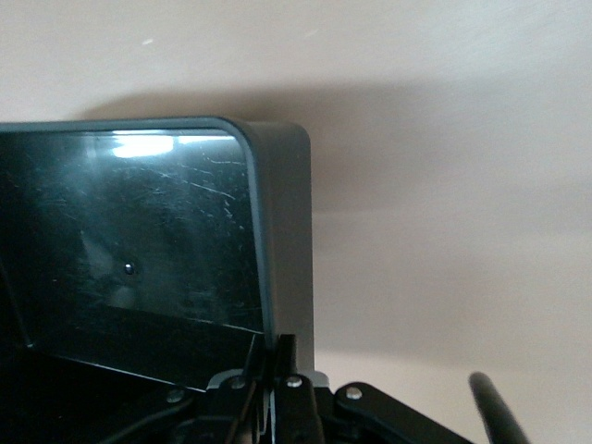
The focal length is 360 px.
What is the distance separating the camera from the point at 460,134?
265 millimetres

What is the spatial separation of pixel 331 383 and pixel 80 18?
420 mm

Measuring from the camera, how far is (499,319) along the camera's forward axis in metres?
0.314

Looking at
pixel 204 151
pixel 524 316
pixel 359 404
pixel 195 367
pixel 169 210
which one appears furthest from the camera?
pixel 524 316

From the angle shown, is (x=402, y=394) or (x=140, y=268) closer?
(x=140, y=268)

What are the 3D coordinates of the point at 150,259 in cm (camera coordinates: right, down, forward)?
(-10.4, 2.5, 25.1)

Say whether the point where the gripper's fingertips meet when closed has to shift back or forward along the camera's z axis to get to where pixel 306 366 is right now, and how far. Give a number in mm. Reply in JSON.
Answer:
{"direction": "forward", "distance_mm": 40}

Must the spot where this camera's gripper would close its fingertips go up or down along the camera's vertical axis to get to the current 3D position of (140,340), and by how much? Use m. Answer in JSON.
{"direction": "down", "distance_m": 0.029}

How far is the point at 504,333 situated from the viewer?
318mm

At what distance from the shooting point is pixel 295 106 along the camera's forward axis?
28.5cm

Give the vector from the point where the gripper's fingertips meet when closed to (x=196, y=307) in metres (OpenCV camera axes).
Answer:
(-0.061, 0.000, 0.090)

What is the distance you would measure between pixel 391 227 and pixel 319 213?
0.063 m

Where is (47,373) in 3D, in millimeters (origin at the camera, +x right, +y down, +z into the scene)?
(-189, 113, 267)

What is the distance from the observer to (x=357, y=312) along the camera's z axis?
1.133 ft

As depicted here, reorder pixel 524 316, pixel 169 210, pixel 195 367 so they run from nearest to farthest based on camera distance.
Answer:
pixel 169 210 < pixel 195 367 < pixel 524 316

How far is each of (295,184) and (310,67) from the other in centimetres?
13.8

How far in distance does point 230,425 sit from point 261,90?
254 millimetres

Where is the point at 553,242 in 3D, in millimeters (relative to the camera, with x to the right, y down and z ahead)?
(200, 15, 278)

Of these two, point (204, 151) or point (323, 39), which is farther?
point (323, 39)

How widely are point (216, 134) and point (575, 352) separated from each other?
34.7 centimetres

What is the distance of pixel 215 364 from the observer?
255 millimetres

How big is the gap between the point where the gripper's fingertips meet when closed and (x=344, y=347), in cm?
21.9

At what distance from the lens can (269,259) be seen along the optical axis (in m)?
0.136

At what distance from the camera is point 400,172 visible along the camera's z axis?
28.7 centimetres

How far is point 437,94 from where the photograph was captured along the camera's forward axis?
25.9 centimetres

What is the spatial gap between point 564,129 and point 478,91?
0.065 meters

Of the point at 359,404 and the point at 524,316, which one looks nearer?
the point at 359,404
